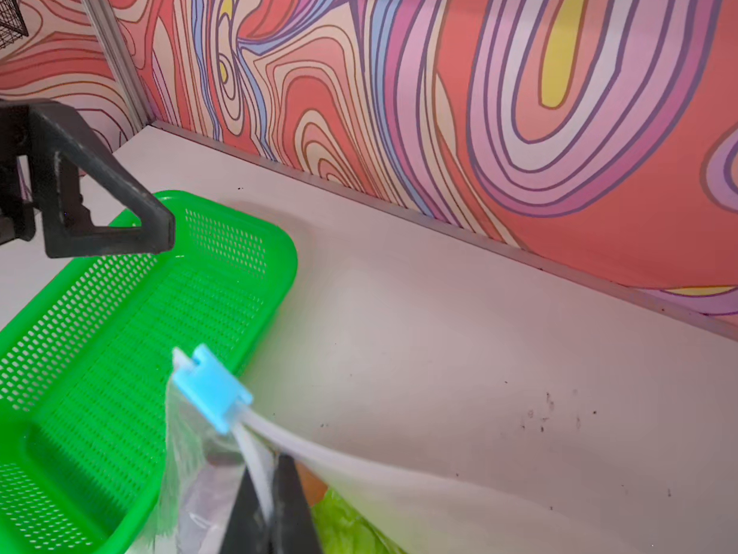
closest to cam between the point at <132, 18> and the point at <436, 134>? point at <436, 134>
What's the depth to the point at <196, 262>, in mm? Digits only. 547
Compute the norm of the vector from the point at <196, 262> to the point at <372, 163>. Report lengths in mm. Digits only. 301
Given the point at <372, 163> and the point at <538, 160>, return the one farther from the camera. point at <372, 163>
Find the distance between the point at <279, 173> and the camera. Report lengths in mm. Digits only. 680
how far away is the point at <445, 371> from the camera in this shot
Report lengths in mm. Digits only. 488
